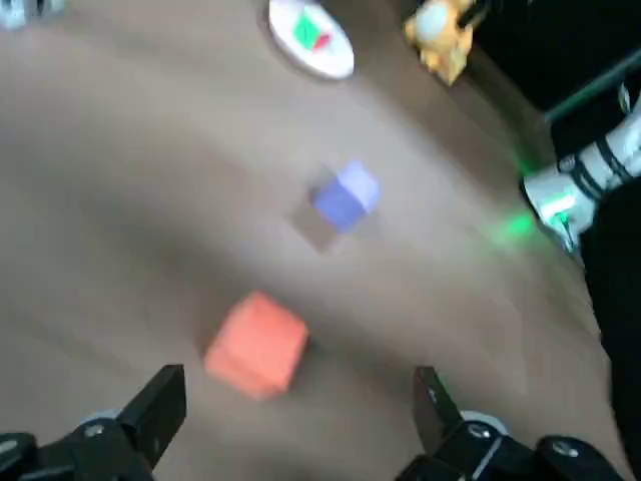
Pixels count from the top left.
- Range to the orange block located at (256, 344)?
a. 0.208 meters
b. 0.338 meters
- b. 0.338 meters
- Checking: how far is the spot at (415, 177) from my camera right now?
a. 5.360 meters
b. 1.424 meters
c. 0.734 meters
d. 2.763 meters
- c. 0.734 meters
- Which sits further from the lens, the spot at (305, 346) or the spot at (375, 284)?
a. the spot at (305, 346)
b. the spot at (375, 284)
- b. the spot at (375, 284)
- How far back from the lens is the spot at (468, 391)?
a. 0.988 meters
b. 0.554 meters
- b. 0.554 meters
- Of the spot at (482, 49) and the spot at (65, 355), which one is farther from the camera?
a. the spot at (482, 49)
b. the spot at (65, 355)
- a. the spot at (482, 49)
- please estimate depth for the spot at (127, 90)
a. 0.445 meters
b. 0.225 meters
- a. 0.445 meters
